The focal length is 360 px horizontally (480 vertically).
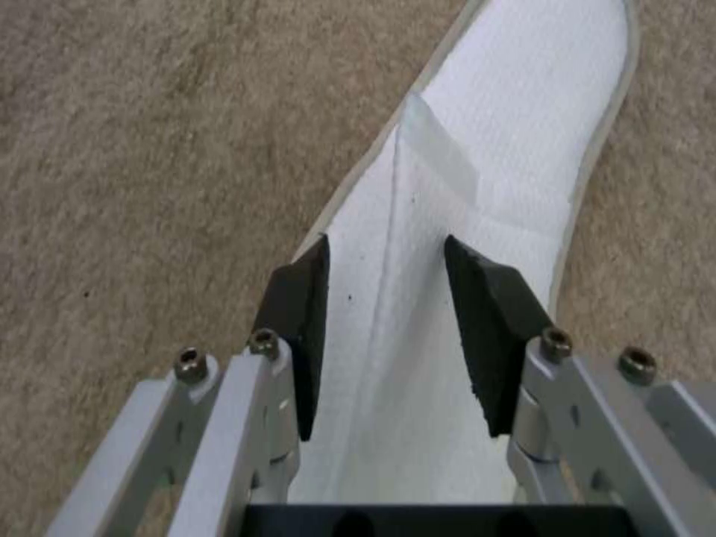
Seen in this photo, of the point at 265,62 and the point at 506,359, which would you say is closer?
the point at 506,359

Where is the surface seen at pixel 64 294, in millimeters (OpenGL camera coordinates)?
(-128, -8, -156)

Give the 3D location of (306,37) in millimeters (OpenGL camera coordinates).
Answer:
(-30, 98, -203)

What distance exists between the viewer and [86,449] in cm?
14.3

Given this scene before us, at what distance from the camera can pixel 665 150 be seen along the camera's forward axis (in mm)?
202

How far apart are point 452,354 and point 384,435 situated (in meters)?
0.036

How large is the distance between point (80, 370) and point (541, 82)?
23.3 centimetres

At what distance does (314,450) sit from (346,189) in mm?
88

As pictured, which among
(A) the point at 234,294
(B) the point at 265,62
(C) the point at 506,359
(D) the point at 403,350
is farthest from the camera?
(B) the point at 265,62

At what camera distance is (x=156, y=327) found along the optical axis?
157mm

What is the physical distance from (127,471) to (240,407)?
0.063ft

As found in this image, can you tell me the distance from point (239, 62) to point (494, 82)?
0.436 ft

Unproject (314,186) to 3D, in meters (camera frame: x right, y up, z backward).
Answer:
(-0.022, 0.031, -0.181)

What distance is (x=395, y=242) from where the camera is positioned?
0.123 metres

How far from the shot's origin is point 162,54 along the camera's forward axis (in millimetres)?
191

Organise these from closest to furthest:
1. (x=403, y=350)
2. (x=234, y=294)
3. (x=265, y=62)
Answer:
(x=403, y=350) < (x=234, y=294) < (x=265, y=62)

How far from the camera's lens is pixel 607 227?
18.6cm

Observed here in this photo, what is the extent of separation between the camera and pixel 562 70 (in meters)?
0.183

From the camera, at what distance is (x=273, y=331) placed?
87mm

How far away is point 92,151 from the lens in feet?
0.570

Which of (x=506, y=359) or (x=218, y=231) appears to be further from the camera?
(x=218, y=231)

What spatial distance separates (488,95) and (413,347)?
4.18 inches

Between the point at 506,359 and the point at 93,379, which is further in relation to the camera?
the point at 93,379
